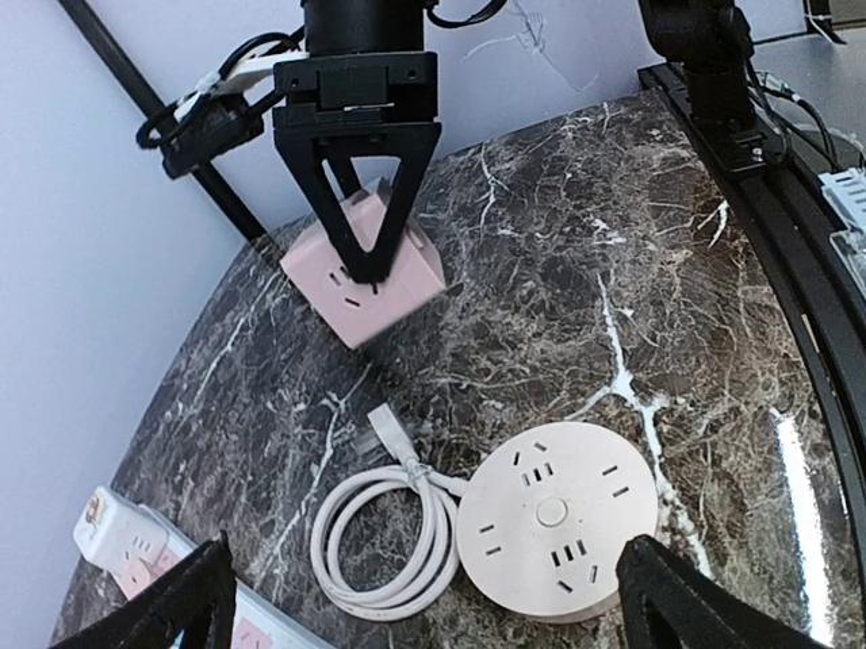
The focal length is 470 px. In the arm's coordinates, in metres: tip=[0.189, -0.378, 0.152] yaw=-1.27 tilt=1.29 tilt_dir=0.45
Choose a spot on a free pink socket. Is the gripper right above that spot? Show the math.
Free pink socket: pixel (359, 311)
Spot straight below the gripper: (570, 638)
Error right in the image ~ -0.050 m
Error up in the image ~ 0.139 m
Image right, in the arm's axes = (cos(yaw), sin(yaw)) = (cos(-1.27), sin(-1.27)) = (0.296, -0.955)
Image up, in the arm's axes = (-sin(yaw), cos(yaw)) = (0.955, 0.296)
Move = error right * image right + error up * image up = -0.050 * (0.296, -0.955) + 0.139 * (0.955, 0.296) = (0.118, 0.089) m
Goal = tip + move = (0.189, -0.378) + (0.118, 0.089) = (0.307, -0.289) m
Length of the move = sqrt(0.118**2 + 0.089**2) = 0.148 m
Lined up (within 0.02 m)? 0.148 >= 0.02, so no
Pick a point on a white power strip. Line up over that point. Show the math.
White power strip: pixel (118, 537)
Spot straight below the gripper: (570, 638)
Error right in the image ~ -0.300 m
Error up in the image ~ 0.064 m
Image right, in the arm's axes = (cos(yaw), sin(yaw)) = (cos(-1.27), sin(-1.27)) = (0.296, -0.955)
Image up, in the arm's axes = (-sin(yaw), cos(yaw)) = (0.955, 0.296)
Move = error right * image right + error up * image up = -0.300 * (0.296, -0.955) + 0.064 * (0.955, 0.296) = (-0.028, 0.305) m
Goal = tip + move = (0.189, -0.378) + (-0.028, 0.305) = (0.161, -0.073) m
Length of the move = sqrt((-0.028)**2 + 0.305**2) = 0.306 m
Lined up before moving (within 0.02 m)? 0.306 >= 0.02, so no
